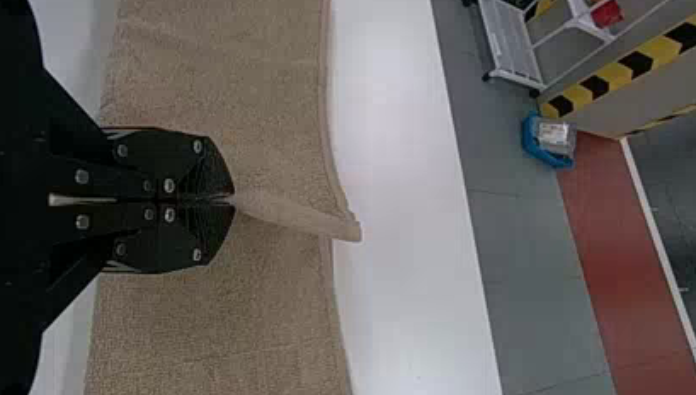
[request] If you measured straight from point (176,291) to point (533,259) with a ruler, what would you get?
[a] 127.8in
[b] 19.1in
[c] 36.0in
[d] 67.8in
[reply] [d] 67.8in
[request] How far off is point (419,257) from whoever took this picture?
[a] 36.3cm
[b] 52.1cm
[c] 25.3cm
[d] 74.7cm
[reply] [a] 36.3cm
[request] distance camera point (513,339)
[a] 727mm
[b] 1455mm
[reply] [b] 1455mm
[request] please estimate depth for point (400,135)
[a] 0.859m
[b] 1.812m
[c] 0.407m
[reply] [c] 0.407m
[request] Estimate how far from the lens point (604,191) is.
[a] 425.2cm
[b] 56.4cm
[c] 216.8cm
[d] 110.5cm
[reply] [c] 216.8cm
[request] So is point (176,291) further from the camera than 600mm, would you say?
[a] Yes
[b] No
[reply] [b] No
